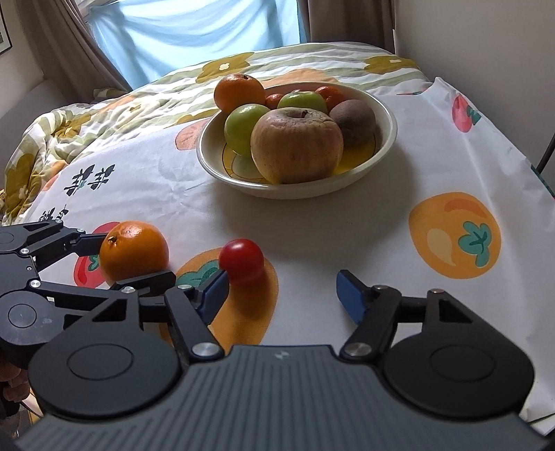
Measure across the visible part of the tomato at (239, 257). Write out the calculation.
True size ~ 3.1 cm
Endpoints: (231, 241), (251, 281)
Size in pixels = sqrt((251 - 231)**2 + (281 - 241)**2) = 45 px
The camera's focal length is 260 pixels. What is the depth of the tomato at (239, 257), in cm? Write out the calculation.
Depth = focal length * true size / size in pixels = 260 * 3.1 / 45 = 17.9 cm
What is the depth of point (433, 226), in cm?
18.2
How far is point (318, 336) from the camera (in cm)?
14.9
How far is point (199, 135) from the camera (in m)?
0.259
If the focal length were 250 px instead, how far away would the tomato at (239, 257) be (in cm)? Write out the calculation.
Depth = focal length * true size / size in pixels = 250 * 3.1 / 45 = 17.2 cm
